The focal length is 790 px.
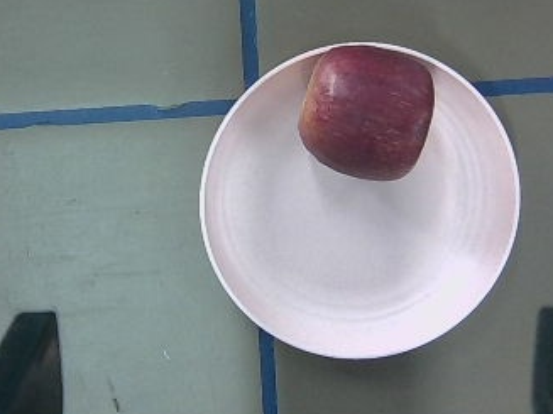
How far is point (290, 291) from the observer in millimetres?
520

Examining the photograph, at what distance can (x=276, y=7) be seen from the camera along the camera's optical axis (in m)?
0.490

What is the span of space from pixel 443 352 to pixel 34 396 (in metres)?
0.448

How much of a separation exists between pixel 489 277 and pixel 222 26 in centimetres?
23.1

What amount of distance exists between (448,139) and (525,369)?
168 mm

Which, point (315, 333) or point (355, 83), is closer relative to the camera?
point (355, 83)

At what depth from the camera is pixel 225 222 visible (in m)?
0.503

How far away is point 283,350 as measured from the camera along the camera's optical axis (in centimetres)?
53.7

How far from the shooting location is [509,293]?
540mm

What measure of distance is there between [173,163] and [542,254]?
0.821ft

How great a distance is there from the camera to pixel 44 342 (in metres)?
0.135

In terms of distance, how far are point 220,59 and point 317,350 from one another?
0.635 ft

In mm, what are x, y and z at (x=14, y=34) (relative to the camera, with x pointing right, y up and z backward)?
(-164, 108, -482)

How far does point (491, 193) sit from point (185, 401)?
24.3cm

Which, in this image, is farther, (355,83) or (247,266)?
(247,266)

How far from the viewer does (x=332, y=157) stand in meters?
0.446

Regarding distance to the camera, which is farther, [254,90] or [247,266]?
[247,266]

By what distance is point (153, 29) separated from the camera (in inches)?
19.19

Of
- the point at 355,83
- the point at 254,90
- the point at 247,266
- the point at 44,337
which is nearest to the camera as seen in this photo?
the point at 44,337

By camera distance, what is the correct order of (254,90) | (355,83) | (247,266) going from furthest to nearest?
(247,266), (254,90), (355,83)

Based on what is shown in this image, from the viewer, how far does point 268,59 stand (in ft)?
1.629

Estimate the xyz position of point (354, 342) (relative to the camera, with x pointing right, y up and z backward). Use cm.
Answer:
(4.9, -8.6, -51.8)

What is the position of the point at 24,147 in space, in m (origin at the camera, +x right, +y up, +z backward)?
(-0.161, 0.038, -0.497)
